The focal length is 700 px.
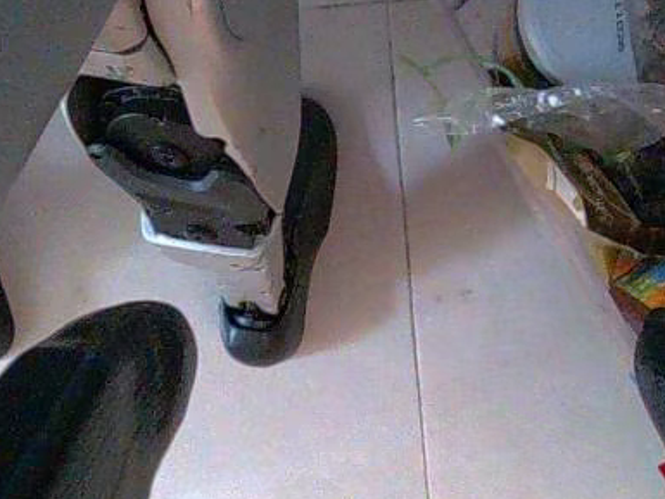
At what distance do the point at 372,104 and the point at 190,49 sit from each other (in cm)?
36.8

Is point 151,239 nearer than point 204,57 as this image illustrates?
No

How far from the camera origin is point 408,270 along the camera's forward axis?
0.559 meters

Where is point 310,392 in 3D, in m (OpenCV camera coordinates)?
(-0.017, 0.114, 0.560)

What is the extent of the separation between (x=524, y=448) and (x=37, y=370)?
20.18 inches

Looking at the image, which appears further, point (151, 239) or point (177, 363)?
point (151, 239)

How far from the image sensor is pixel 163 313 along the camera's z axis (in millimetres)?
97

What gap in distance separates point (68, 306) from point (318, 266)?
0.692 feet

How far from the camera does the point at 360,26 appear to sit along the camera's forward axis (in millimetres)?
561

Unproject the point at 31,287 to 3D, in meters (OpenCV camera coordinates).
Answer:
(-0.245, 0.032, 0.598)

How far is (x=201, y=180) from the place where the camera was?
0.284 m

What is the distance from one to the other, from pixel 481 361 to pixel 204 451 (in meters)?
0.232

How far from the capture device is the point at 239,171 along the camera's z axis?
10.95 inches

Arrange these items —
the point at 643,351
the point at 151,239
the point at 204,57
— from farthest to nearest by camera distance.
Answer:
the point at 151,239 → the point at 204,57 → the point at 643,351

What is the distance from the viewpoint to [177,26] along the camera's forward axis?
202mm

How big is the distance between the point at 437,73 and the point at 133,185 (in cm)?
32.8

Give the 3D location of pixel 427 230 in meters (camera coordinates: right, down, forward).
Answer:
(0.077, -0.015, 0.559)

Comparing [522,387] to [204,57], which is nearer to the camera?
[204,57]

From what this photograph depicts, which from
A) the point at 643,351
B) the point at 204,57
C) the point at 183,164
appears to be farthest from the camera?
the point at 183,164

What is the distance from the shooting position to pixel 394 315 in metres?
0.557

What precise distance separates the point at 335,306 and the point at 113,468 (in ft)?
1.599

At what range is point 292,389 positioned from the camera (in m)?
0.563

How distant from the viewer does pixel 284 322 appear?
1.770 ft
